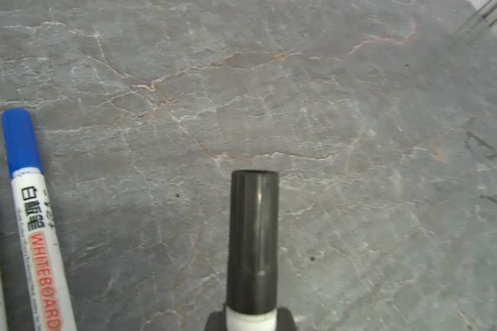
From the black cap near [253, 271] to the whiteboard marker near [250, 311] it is 0.9 cm.
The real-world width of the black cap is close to 1.2 cm.
